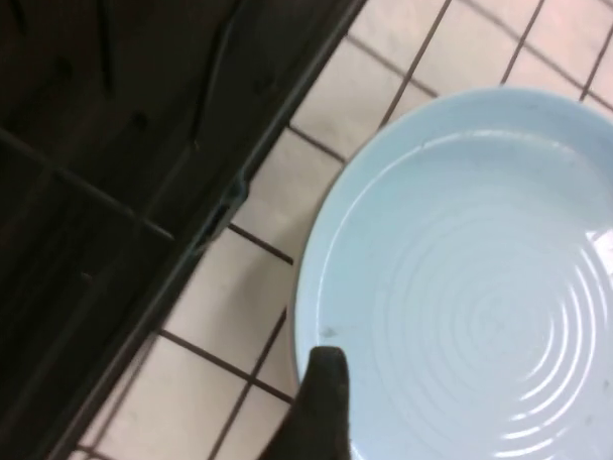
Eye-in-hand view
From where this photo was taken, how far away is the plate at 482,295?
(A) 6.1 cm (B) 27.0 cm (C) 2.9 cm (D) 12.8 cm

(B)

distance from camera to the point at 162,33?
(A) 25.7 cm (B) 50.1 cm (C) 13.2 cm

(A)

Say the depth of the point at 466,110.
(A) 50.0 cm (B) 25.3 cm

(B)

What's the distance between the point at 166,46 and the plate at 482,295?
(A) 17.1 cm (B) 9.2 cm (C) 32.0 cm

(A)

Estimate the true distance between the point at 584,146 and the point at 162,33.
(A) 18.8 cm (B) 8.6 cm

(A)

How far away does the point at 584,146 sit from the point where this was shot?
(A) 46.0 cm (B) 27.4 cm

(B)

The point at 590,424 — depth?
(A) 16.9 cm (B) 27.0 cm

(B)

